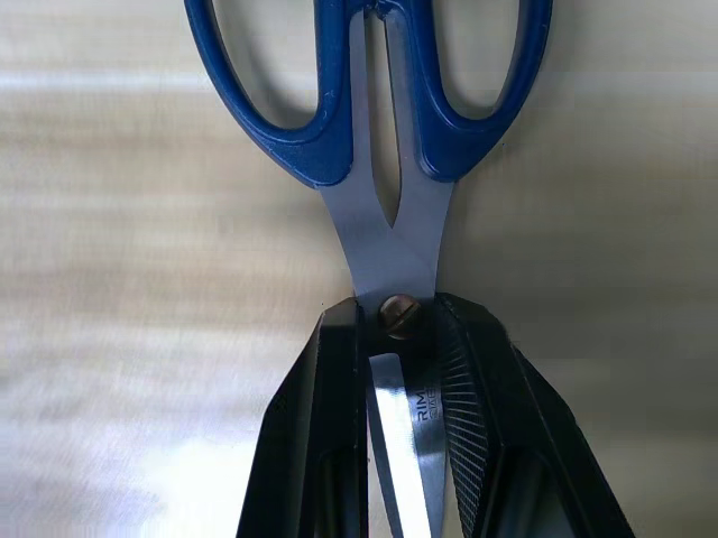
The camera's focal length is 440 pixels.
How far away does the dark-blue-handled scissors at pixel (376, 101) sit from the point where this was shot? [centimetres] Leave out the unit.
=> 9.7
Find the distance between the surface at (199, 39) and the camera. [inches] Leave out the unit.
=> 3.7
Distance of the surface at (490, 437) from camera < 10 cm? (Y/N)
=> Y
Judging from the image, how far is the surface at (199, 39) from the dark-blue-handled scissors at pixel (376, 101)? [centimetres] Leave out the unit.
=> 4.0
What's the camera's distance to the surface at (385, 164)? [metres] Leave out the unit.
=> 0.098
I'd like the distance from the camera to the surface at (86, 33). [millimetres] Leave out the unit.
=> 106
